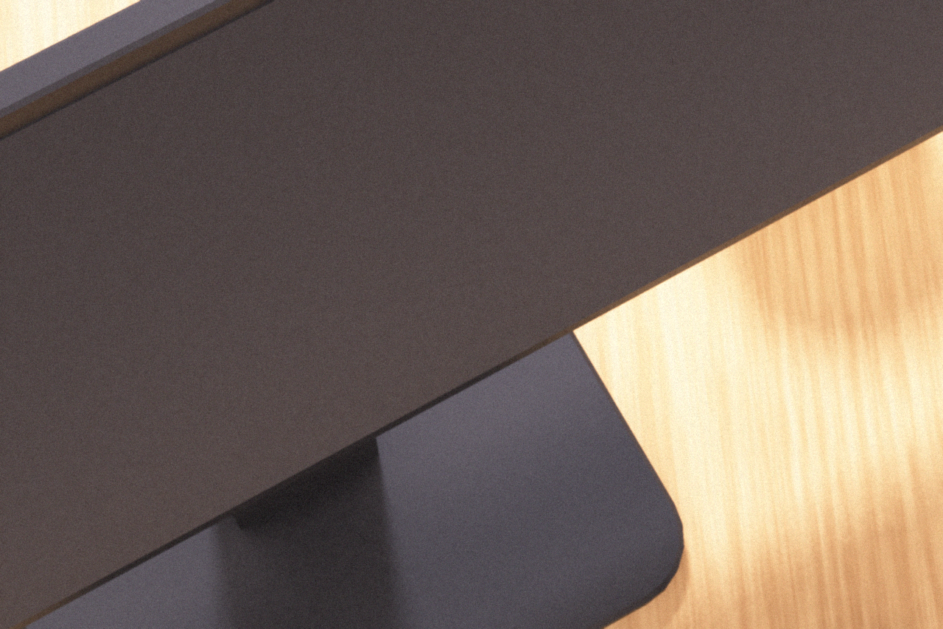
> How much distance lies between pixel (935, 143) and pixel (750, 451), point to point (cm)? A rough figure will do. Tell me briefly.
Around 14 centimeters, point to point.
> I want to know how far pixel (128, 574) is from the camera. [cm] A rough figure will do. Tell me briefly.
Depth: 87 centimeters.
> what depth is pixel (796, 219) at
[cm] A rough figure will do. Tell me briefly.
About 91 centimeters.
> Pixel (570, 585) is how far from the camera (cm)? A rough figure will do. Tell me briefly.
Roughly 86 centimeters.
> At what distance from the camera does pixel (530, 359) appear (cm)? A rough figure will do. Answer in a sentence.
That's 89 centimeters.
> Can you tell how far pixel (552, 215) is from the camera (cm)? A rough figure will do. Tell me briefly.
Around 68 centimeters.
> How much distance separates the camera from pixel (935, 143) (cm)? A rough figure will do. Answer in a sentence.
It's roughly 92 centimeters from the lens.
